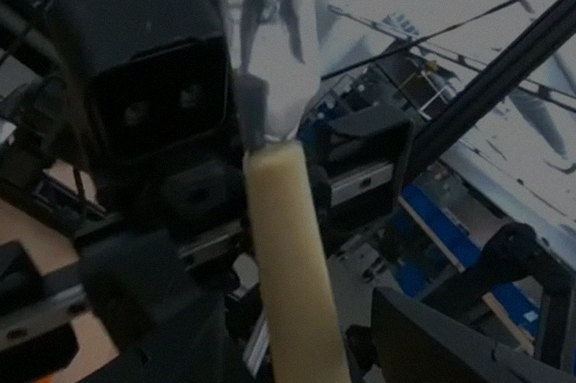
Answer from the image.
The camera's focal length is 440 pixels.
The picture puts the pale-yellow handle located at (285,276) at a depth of 0.10 m.
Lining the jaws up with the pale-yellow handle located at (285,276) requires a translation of 0.00 m left and 0.01 m up.
